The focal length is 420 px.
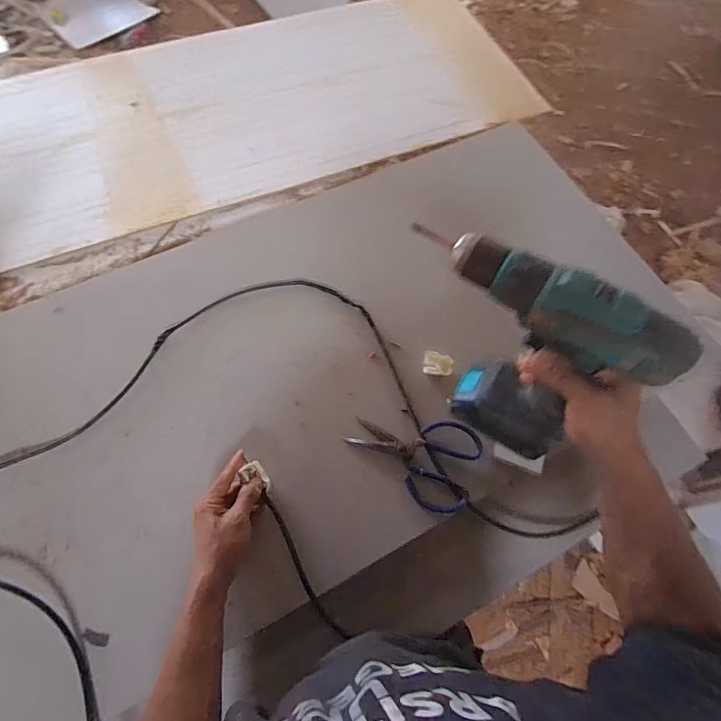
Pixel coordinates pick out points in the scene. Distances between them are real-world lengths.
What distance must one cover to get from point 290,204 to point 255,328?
1.107 feet

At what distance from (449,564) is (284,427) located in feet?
1.01

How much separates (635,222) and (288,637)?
2.12 meters

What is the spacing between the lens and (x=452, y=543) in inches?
23.76

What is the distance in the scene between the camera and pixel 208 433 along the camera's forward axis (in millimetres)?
630

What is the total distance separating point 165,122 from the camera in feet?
2.98

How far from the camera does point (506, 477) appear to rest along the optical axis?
611 millimetres

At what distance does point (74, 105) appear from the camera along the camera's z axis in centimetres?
91.9

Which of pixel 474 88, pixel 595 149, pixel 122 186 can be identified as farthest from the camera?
pixel 595 149

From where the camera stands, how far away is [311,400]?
0.65 m

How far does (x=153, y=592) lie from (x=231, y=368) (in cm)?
31.9

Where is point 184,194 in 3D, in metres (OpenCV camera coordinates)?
(-0.350, -0.330, 0.838)

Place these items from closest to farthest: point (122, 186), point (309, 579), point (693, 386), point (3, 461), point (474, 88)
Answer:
point (309, 579), point (3, 461), point (122, 186), point (474, 88), point (693, 386)

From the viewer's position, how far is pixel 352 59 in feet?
3.19

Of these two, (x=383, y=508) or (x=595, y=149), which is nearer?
(x=383, y=508)

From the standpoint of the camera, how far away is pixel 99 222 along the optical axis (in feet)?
2.67

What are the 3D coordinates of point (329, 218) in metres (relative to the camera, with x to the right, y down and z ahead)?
(-0.068, -0.309, 0.912)

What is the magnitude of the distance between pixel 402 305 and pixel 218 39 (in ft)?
2.34

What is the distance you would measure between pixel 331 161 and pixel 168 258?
389mm

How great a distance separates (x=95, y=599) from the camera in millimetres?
542

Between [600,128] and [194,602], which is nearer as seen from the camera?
[194,602]

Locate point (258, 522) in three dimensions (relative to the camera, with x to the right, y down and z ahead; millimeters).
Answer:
(-138, 219, 569)
